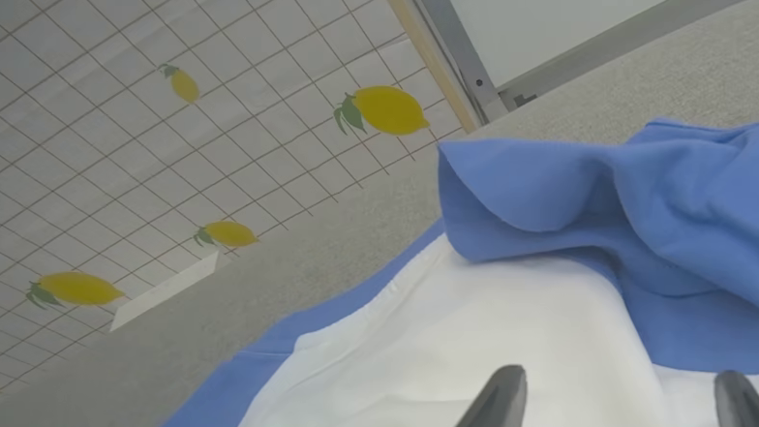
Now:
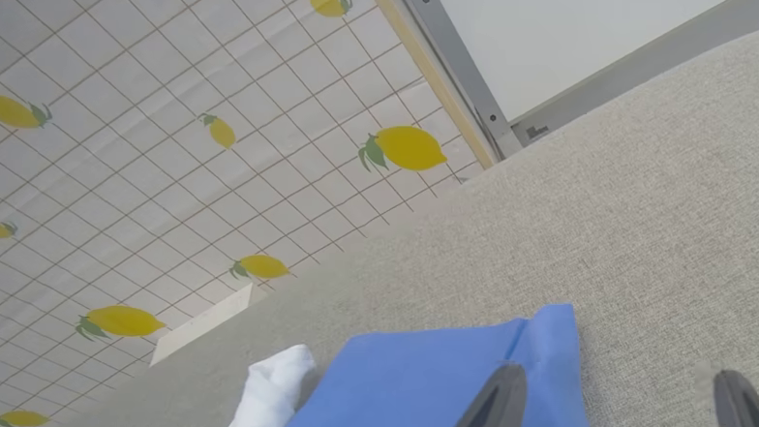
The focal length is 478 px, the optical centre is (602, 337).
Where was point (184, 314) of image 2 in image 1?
[144, 282]
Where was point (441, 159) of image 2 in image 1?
[423, 124]
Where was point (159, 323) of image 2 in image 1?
[117, 292]
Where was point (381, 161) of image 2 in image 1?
[359, 123]
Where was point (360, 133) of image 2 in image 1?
[336, 92]
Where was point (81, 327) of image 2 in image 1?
[32, 294]
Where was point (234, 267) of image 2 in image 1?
[199, 234]
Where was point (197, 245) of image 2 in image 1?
[158, 208]
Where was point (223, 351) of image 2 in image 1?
[175, 325]
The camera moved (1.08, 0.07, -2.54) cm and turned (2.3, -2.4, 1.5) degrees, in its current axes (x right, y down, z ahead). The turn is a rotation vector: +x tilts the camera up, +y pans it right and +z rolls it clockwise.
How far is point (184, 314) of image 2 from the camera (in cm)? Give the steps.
In image 1: (144, 282)
Lens distortion: too large to triangulate
Depth by eye ≈ 79.2 cm
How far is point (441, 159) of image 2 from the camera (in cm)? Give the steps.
In image 1: (423, 124)
Lens distortion: small
With the camera's turn undone = (423, 124) rotated by (-2.3, 2.4, -1.5) degrees = (443, 154)
Parallax in y = 154 − 159 = -5 px, too small to triangulate
Depth by eye ≈ 75.4 cm
